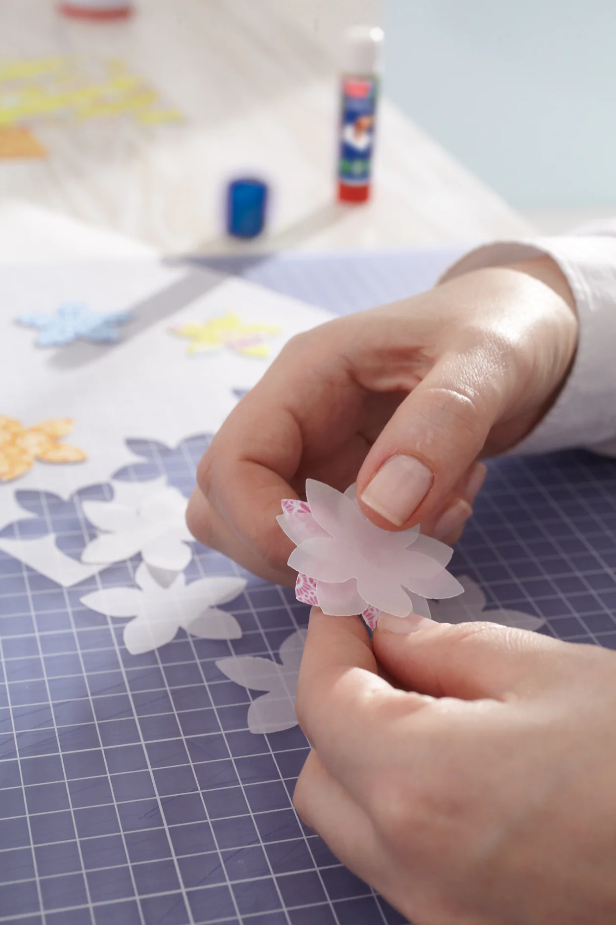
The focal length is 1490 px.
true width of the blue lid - 1.9 centimeters.
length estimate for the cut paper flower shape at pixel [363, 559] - 5.7 centimeters.
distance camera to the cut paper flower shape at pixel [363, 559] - 44.2 centimeters.
